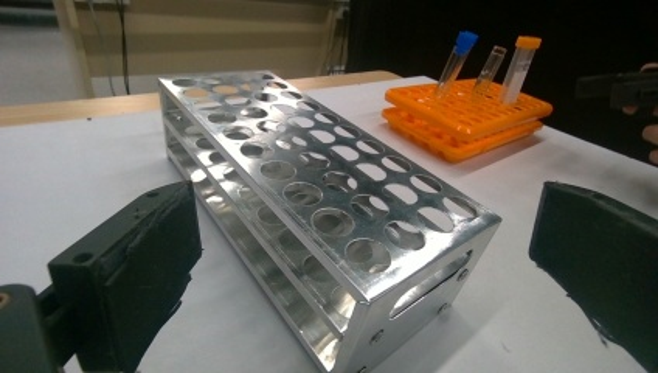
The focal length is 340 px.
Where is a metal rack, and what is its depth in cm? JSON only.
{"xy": [359, 238], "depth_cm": 14.4}
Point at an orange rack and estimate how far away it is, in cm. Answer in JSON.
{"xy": [463, 125], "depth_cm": 36.0}
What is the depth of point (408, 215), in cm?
16.4
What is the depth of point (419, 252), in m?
0.144
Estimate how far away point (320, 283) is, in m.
0.160
